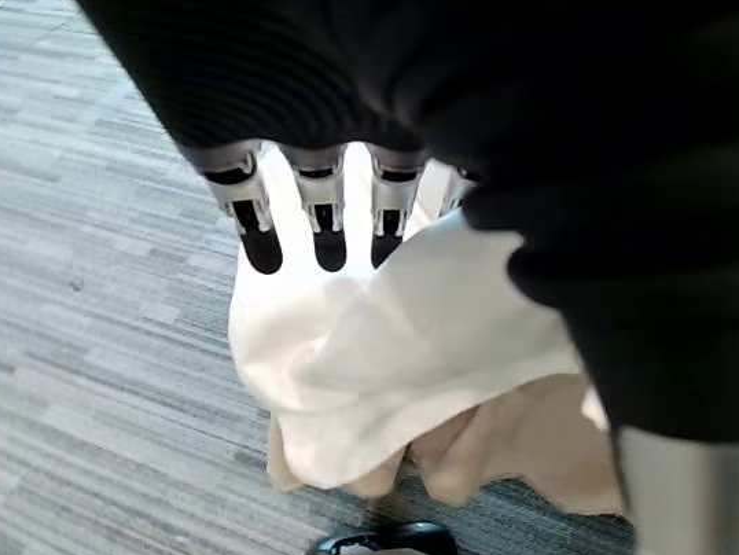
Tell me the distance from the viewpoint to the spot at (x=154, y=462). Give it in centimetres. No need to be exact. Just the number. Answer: 57
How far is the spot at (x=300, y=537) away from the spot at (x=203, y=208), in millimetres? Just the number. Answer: 634
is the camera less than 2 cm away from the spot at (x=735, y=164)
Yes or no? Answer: no
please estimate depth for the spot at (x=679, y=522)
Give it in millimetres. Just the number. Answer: 64
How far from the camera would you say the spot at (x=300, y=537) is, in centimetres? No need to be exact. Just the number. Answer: 51
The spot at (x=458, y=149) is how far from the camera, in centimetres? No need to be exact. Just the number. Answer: 6
